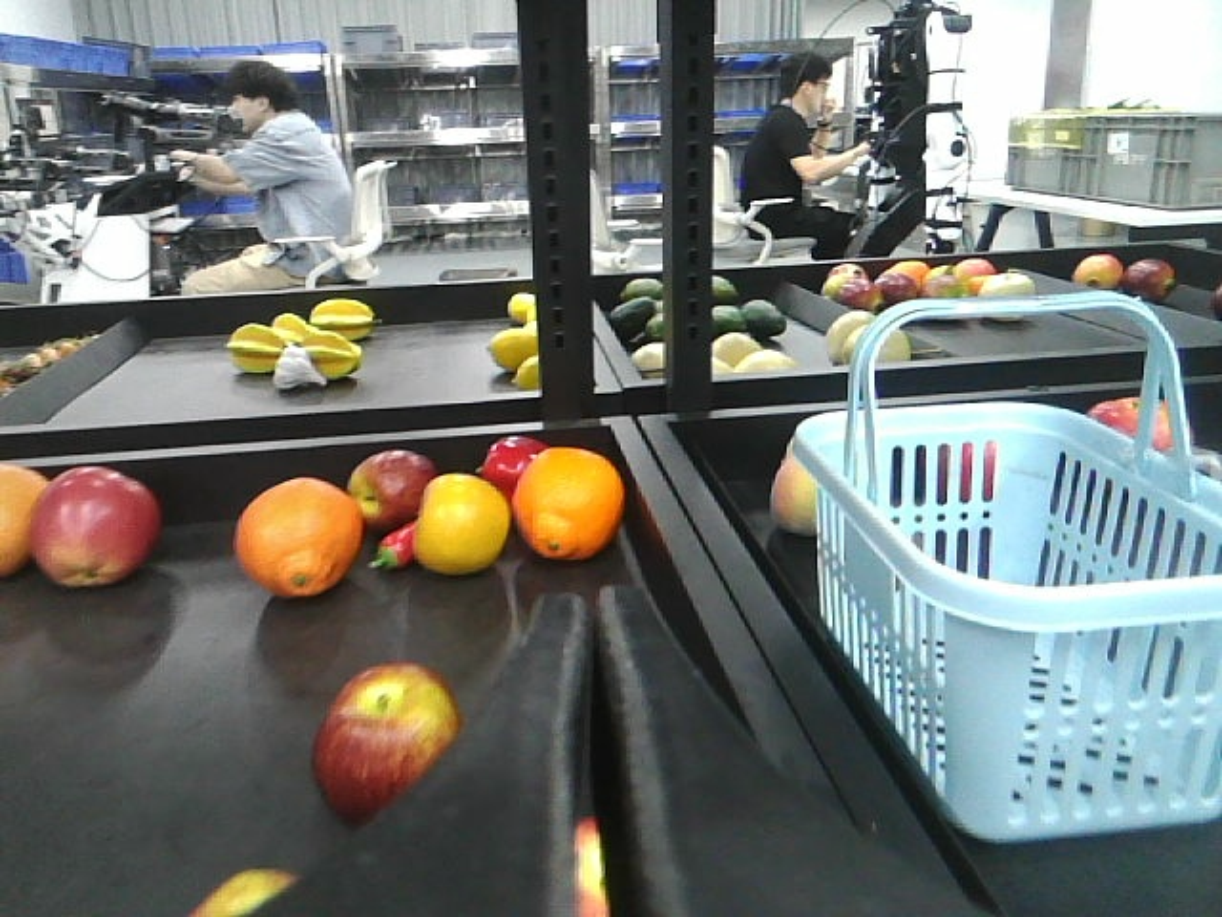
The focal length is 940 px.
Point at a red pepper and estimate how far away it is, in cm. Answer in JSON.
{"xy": [510, 453], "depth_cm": 86.4}
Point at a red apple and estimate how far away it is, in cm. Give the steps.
Position in the image: (96, 526)
Edge pixels: (96, 467), (96, 585)
Apparent size = 585 - 467 = 118 px
Physical size ≈ 9.5 cm
Distance = focal length · physical size / apparent size = 940 · 9.5 / 118 = 75.7 cm
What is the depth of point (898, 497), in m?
0.68
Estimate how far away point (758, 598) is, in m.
0.59
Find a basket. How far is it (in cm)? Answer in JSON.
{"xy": [1020, 562], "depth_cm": 67.3}
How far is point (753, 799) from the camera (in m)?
0.07
